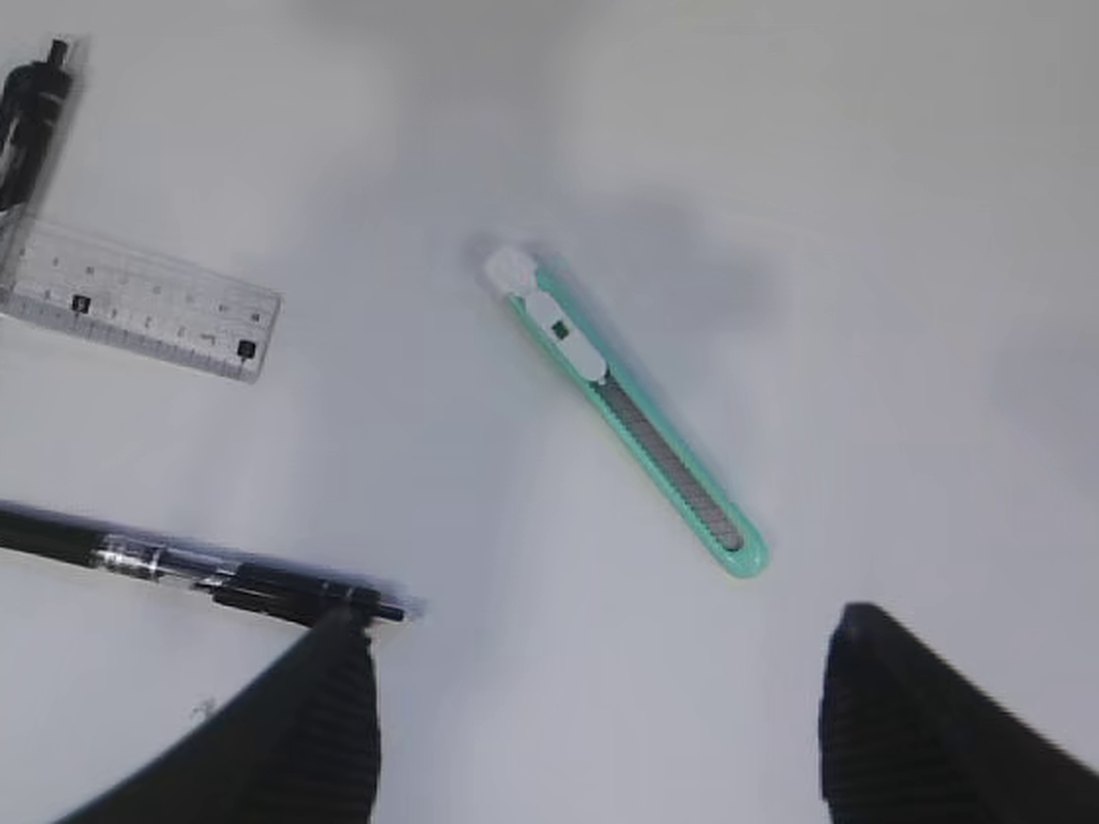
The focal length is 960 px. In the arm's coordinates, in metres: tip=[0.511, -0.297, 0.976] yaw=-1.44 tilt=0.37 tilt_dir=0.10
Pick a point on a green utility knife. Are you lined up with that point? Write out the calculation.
Green utility knife: pixel (542, 303)
Where the gripper would land: (577, 477)
Offset right in the picture ~ -0.010 m
Offset up in the picture ~ 0.055 m
Picture right, in the arm's axes = (cos(yaw), sin(yaw)) = (cos(-1.44), sin(-1.44)) = (0.130, -0.991)
Picture up, in the arm's axes = (-sin(yaw), cos(yaw)) = (0.991, 0.130)
Move = offset right * picture right + offset up * picture up = -0.010 * (0.130, -0.991) + 0.055 * (0.991, 0.130) = (0.053, 0.017) m
Target = tip + move = (0.511, -0.297) + (0.053, 0.017) = (0.564, -0.280) m
Distance to move = sqrt(0.053**2 + 0.017**2) = 0.056 m
Lined up (within 0.02 m)? 0.056 >= 0.02, so no
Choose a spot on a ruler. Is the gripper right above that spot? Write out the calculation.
Ruler: pixel (83, 285)
Where the gripper would land: (577, 477)
Offset right in the picture ~ -0.152 m
Offset up in the picture ~ 0.061 m
Picture right, in the arm's axes = (cos(yaw), sin(yaw)) = (cos(-1.44), sin(-1.44)) = (0.130, -0.991)
Picture up, in the arm's axes = (-sin(yaw), cos(yaw)) = (0.991, 0.130)
Move = offset right * picture right + offset up * picture up = -0.152 * (0.130, -0.991) + 0.061 * (0.991, 0.130) = (0.041, 0.159) m
Target = tip + move = (0.511, -0.297) + (0.041, 0.159) = (0.552, -0.138) m
Distance to move = sqrt(0.041**2 + 0.159**2) = 0.164 m
Lined up (within 0.02 m)? 0.164 >= 0.02, so no
